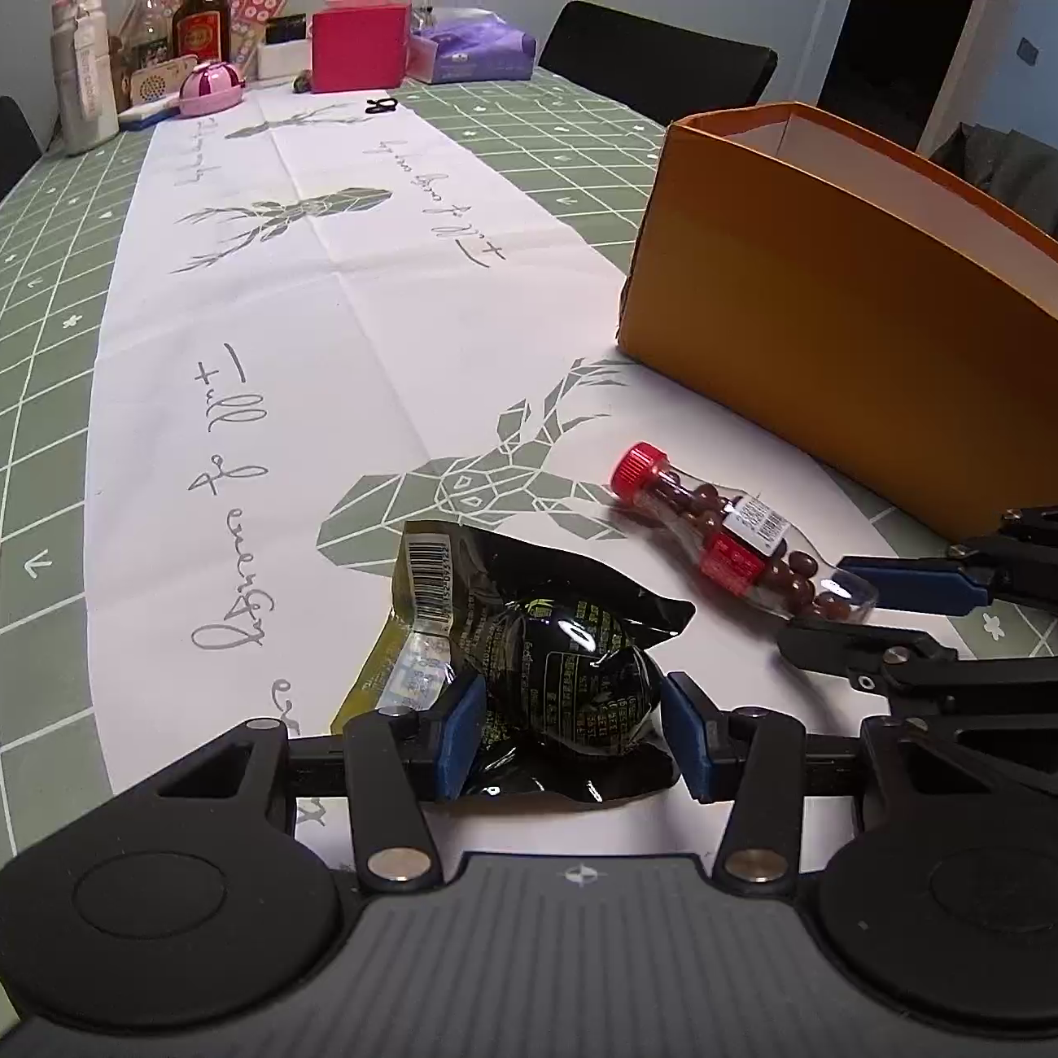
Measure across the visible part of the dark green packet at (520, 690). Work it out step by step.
True span ~ 6.2 cm
Edges: (493, 795), (558, 550)
Span in the image = sqrt((558 - 493)**2 + (795 - 550)**2) = 253 px
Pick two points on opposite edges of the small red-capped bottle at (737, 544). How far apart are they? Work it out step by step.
True span ~ 3.0 cm
Edges: (712, 580), (767, 505)
Span in the image = sqrt((767 - 712)**2 + (580 - 505)**2) = 93 px
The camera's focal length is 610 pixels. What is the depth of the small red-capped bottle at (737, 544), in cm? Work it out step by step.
Depth = focal length * true span / span in the image = 610 * 3.0 / 93 = 19.7 cm
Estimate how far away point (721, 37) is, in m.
0.947
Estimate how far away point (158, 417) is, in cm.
21.2
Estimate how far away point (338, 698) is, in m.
0.162
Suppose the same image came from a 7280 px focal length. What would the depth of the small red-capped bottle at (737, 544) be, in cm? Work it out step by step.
Depth = focal length * true span / span in the image = 7280 * 3.0 / 93 = 234.8 cm
